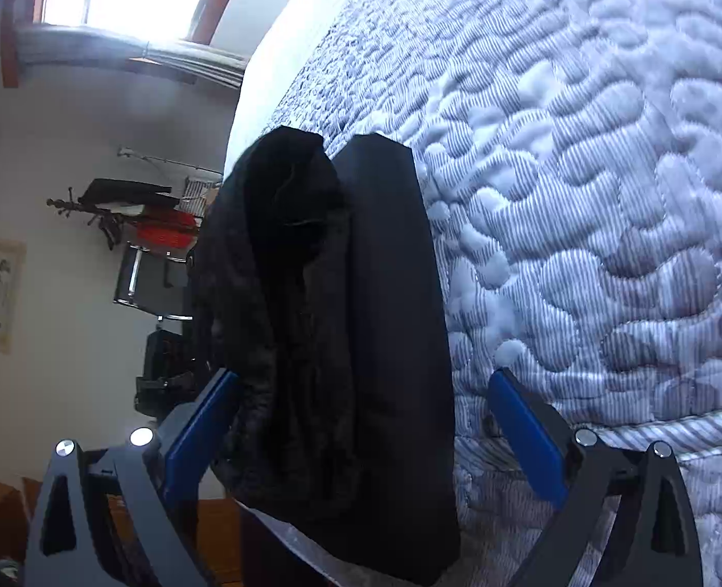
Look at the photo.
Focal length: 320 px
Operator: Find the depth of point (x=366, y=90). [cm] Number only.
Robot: 23.4
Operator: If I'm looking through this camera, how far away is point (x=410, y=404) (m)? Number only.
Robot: 0.111
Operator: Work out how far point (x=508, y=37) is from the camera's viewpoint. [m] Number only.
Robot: 0.108
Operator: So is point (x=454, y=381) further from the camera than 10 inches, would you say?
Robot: no
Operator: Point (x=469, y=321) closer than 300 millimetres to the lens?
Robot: yes
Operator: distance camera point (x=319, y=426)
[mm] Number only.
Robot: 109
